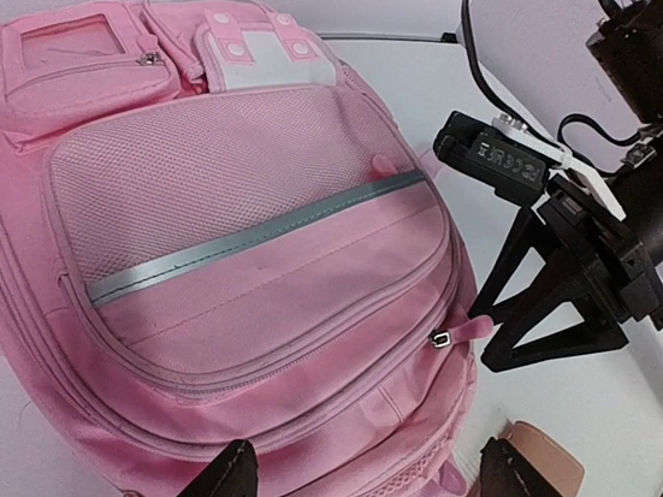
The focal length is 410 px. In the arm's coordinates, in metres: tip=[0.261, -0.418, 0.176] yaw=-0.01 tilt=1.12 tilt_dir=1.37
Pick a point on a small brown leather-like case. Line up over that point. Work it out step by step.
Small brown leather-like case: at (555, 462)
Where the gripper would land: (298, 480)
Offset right in the picture ≈ 0.203 m
Offset up in the picture ≈ 0.012 m
Picture right, in the arm's axes = (cos(yaw), sin(yaw)) = (cos(-0.01), sin(-0.01)) = (1.000, -0.010)
Picture up, in the arm's axes = (-sin(yaw), cos(yaw)) = (0.010, 1.000)
Move = offset right × picture right + offset up × picture up = 0.203 × (1.000, -0.010) + 0.012 × (0.010, 1.000) = (0.203, 0.010) m
Goal = tip + move = (0.261, -0.418) + (0.203, 0.010) = (0.464, -0.408) m
Length of the move = √(0.203² + 0.010²) = 0.203 m
Lined up to begin with (within 0.02 m)? 0.203 ≥ 0.02, so no
